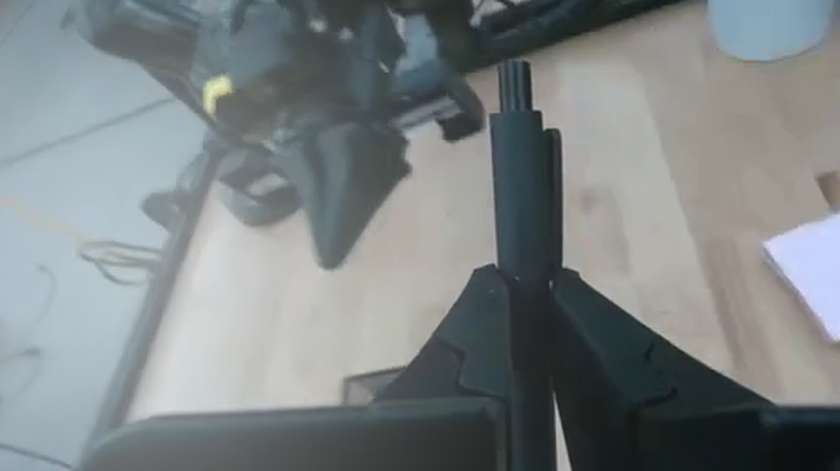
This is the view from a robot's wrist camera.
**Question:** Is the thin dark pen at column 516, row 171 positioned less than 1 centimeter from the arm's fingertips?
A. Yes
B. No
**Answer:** B

